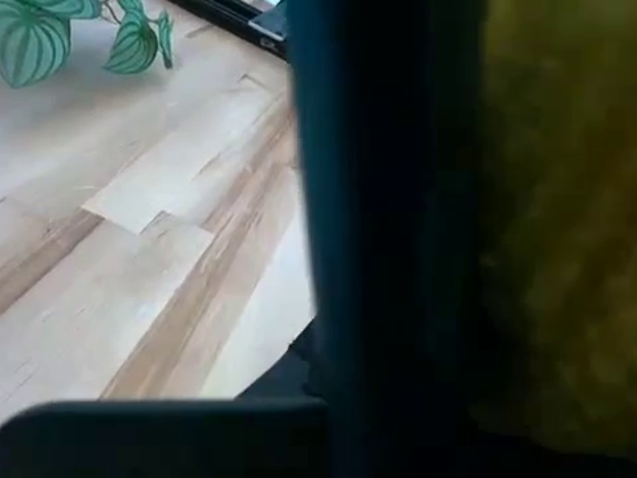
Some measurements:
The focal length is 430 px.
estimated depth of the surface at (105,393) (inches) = 8.8
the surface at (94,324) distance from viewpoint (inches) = 9.7
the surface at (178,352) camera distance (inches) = 10.0
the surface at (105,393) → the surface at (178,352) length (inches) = 1.7
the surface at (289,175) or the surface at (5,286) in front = surface at (5,286)
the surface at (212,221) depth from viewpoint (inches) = 13.3
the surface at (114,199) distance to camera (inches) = 12.5
